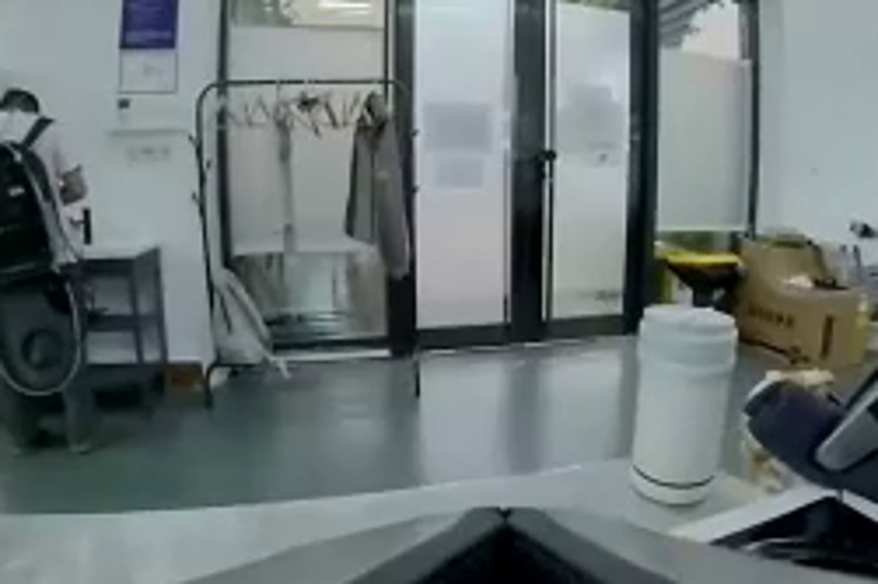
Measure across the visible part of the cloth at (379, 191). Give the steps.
Physical size: about 73.8 cm
Edges: (379, 96), (379, 253)
Size in the image = 253 - 96 = 157 px
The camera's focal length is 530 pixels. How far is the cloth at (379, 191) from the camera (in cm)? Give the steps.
Depth = focal length * physical size / size in the image = 530 * 73.8 / 157 = 249.1 cm
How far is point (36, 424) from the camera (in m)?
1.69
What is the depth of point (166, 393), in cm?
230.6
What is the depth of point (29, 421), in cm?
165.3
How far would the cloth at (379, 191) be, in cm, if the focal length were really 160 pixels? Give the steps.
Depth = focal length * physical size / size in the image = 160 * 73.8 / 157 = 75.2 cm
